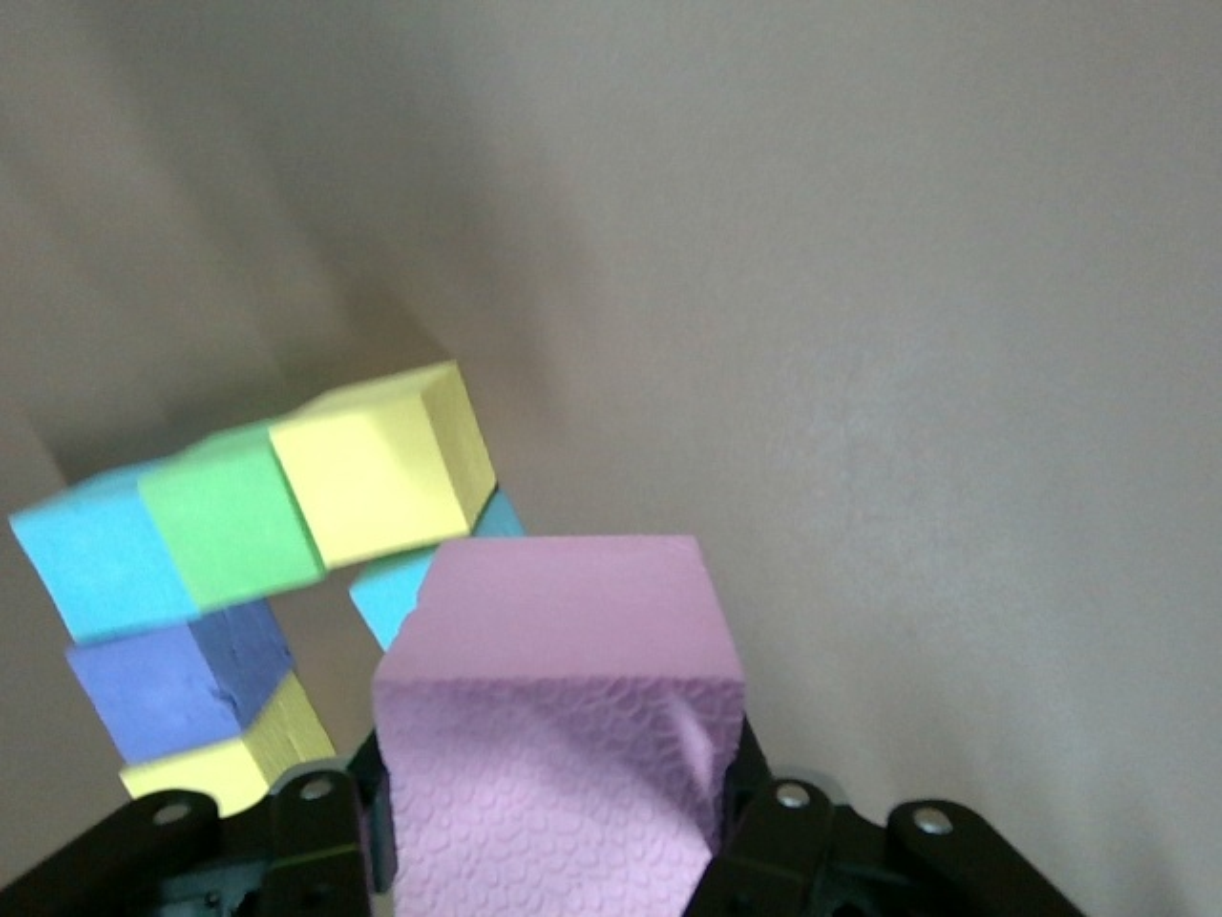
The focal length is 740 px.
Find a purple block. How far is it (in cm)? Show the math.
Pixel: (558, 686)
Edges: (377, 726), (739, 726)
Size in pixels = 739 - 377 = 362 px
Real size ≈ 5.9 cm
Depth = focal length * real size / size in pixels = 740 * 5.9 / 362 = 12.1 cm
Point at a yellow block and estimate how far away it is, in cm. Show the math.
Pixel: (384, 457)
Edges: (296, 496), (479, 435)
Size in pixels = sqrt((479 - 296)^2 + (496 - 435)^2) = 193 px
Real size ≈ 7.9 cm
Depth = focal length * real size / size in pixels = 740 * 7.9 / 193 = 30.3 cm
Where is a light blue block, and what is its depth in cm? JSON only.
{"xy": [384, 593], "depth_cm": 30.4}
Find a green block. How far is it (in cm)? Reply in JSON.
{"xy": [222, 505], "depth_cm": 29.3}
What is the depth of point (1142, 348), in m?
0.314
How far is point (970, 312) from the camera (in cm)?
31.2
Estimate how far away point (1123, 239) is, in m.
0.300
